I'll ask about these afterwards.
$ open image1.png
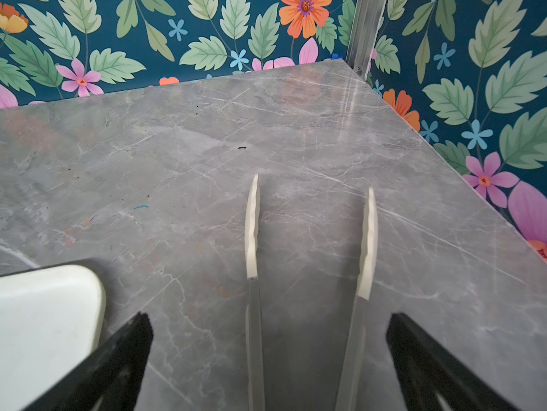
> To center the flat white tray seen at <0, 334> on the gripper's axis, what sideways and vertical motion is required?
17.3 cm left, 6.4 cm down
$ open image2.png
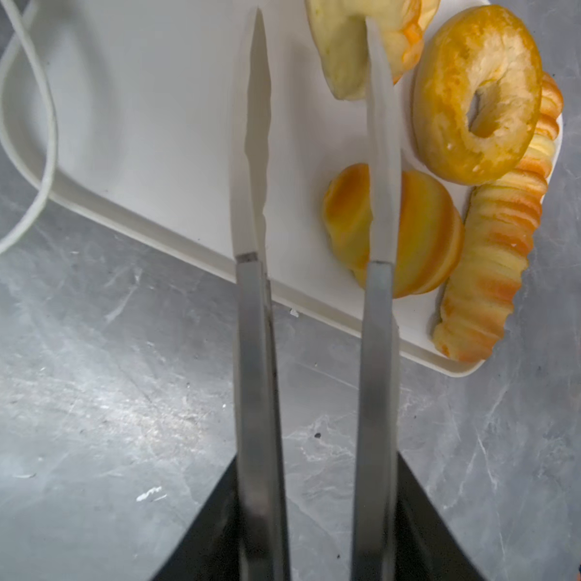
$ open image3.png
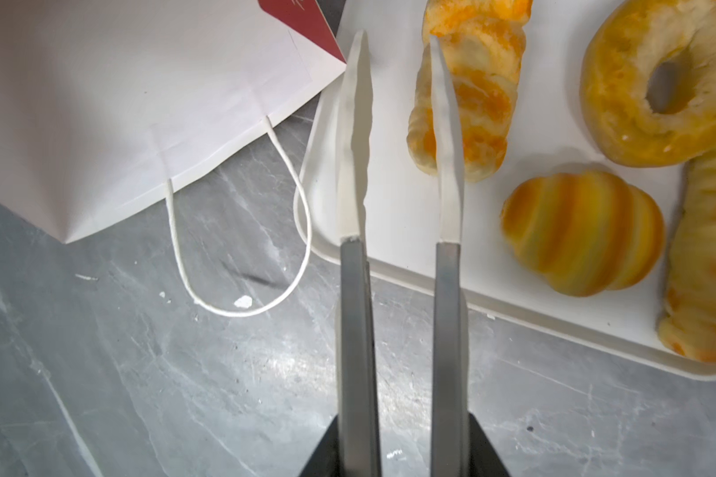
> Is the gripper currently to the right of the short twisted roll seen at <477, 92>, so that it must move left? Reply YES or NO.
NO
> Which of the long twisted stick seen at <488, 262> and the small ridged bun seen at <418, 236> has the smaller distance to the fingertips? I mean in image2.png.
The small ridged bun
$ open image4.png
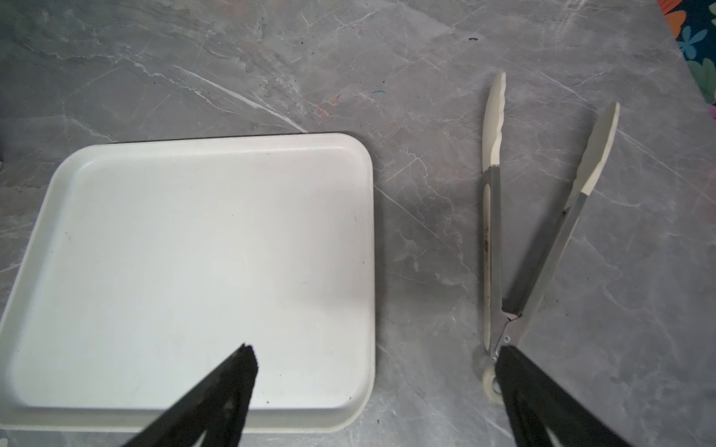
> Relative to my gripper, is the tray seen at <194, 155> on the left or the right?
Left
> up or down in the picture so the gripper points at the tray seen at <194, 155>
Up
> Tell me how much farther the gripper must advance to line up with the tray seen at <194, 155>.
18.8 cm
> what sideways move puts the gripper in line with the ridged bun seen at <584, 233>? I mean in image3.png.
9.6 cm right
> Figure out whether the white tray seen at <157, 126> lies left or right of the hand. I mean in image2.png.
Left
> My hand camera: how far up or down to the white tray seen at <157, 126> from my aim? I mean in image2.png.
8.0 cm up
